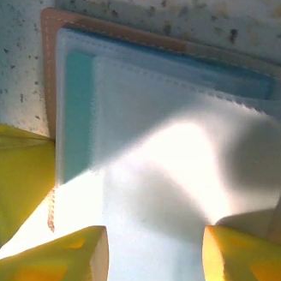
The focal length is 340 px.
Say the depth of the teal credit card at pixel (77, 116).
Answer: Estimated at 117mm.
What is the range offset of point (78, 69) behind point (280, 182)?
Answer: It's 30mm deeper.
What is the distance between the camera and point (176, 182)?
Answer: It's roughly 99mm from the lens.
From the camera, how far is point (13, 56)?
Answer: I'd say 147mm.
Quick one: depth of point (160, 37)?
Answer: Depth: 95mm.
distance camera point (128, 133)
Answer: About 104mm.
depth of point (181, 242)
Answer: Roughly 105mm.
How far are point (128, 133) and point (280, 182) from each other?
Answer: I get 46mm.
